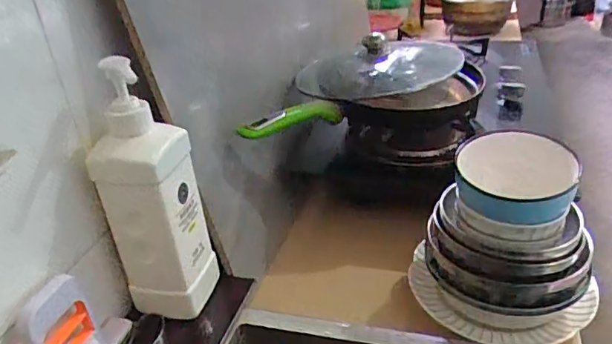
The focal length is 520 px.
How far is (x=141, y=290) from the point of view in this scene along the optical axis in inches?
22.48

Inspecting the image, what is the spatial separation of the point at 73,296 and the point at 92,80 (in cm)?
20.6

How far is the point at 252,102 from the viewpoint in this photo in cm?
74.0

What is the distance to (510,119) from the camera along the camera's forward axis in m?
0.953

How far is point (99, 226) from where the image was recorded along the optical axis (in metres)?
0.531

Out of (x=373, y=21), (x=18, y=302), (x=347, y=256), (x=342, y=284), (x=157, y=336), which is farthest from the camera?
(x=373, y=21)

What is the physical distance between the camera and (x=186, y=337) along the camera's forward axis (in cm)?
59.0

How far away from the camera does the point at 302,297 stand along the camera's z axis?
2.243 ft

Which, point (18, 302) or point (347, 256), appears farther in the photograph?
point (347, 256)

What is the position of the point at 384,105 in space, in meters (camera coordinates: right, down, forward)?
(0.113, -0.096, 0.748)

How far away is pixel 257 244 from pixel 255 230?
0.018m

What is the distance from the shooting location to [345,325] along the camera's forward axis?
22.28 inches

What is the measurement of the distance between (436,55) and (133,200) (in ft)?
1.936

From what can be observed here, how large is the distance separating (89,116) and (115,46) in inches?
2.85

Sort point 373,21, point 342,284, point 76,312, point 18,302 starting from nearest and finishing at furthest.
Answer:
point 18,302 → point 76,312 → point 342,284 → point 373,21

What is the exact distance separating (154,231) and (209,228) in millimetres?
88

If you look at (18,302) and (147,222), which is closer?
(18,302)

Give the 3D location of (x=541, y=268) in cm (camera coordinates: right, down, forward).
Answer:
(23.4, 9.6, 51.6)

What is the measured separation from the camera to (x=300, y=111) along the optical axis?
0.670 meters

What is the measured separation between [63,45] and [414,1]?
136.8cm

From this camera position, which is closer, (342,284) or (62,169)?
(62,169)

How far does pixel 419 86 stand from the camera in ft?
2.368

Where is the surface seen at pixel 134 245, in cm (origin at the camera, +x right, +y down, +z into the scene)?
(-17.9, 7.7, 53.9)
